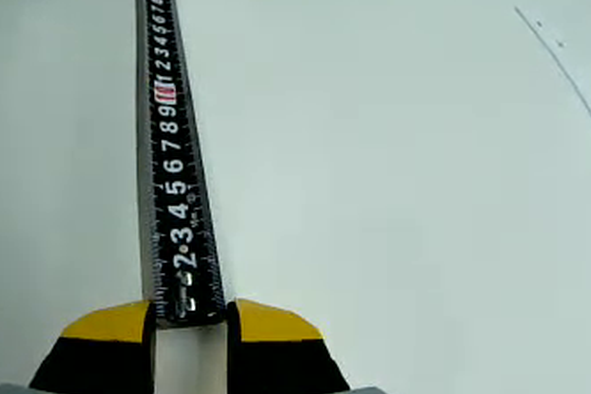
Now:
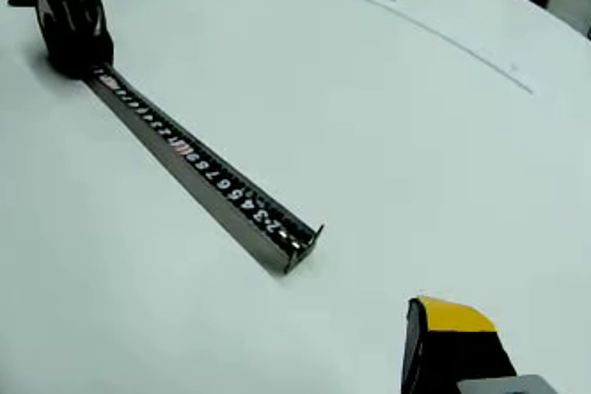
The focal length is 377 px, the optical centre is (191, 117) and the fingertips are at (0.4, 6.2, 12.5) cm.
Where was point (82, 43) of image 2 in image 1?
out of view
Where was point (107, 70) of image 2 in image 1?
out of view
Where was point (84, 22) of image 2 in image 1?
out of view
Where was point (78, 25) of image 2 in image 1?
out of view
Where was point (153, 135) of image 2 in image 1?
[146, 63]
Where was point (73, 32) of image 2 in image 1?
out of view
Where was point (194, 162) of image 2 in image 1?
[162, 117]
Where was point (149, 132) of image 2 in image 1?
[146, 58]
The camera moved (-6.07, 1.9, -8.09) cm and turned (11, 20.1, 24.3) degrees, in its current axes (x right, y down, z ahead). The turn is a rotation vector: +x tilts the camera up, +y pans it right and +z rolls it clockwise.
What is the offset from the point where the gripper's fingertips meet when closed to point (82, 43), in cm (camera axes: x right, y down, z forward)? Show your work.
In image 1: out of view, so can't triangulate
Depth by eye ~ 30.4 cm
Right of the camera ~ -9.2 cm
Down from the camera ~ -6.2 cm
From the fingertips = (right, down, depth) - fingertips = (-9.2, -6.2, 30.4) - (0.4, 6.2, 12.5) = (-9.6, -12.4, 17.9) cm
Between the fingers? no
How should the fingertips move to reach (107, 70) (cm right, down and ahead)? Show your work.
In image 1: out of view, so can't triangulate
Depth by eye ~ 31.4 cm
Right of the camera ~ -7.2 cm
Down from the camera ~ -4.0 cm
From the fingertips = (right, down, depth) - fingertips = (-7.2, -4.0, 31.4) - (0.4, 6.2, 12.5) = (-7.6, -10.2, 18.9) cm
Between the fingers? no
